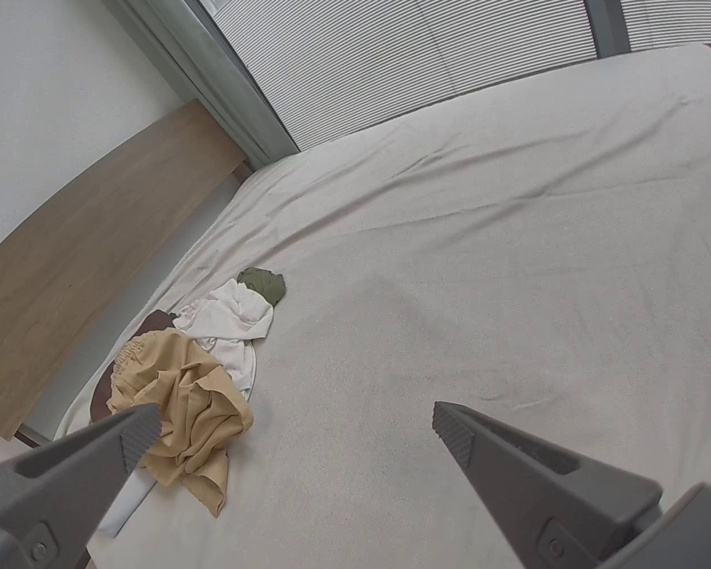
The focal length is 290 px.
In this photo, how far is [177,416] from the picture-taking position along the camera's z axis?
0.322m

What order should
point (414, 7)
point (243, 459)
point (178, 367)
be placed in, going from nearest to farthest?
point (243, 459) < point (178, 367) < point (414, 7)

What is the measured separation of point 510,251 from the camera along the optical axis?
384mm

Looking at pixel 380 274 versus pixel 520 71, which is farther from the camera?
pixel 520 71

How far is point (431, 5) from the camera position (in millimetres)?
768

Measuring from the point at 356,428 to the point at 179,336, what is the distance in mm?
339

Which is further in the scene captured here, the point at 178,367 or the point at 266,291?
the point at 266,291

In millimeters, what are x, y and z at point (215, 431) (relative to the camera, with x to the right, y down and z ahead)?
(-172, 193, 329)

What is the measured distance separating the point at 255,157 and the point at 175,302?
0.876 meters

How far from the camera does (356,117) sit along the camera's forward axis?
1.148 meters

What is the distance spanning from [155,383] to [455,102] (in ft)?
3.492

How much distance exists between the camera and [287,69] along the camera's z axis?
41.03 inches

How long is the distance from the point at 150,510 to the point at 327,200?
741mm

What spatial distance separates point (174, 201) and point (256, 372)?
2.946ft

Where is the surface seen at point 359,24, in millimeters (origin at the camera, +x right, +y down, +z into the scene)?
(59, -963, 864)

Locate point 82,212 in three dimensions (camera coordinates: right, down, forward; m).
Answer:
(-0.882, -0.225, 0.678)

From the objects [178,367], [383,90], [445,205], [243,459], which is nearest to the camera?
[243,459]

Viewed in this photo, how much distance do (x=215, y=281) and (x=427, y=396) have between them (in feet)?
1.959

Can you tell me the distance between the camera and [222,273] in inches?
28.00

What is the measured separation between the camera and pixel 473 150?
0.592 m

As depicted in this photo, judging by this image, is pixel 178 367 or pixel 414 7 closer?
pixel 178 367

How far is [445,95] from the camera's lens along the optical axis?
1.000 m

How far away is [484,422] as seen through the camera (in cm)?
8.4
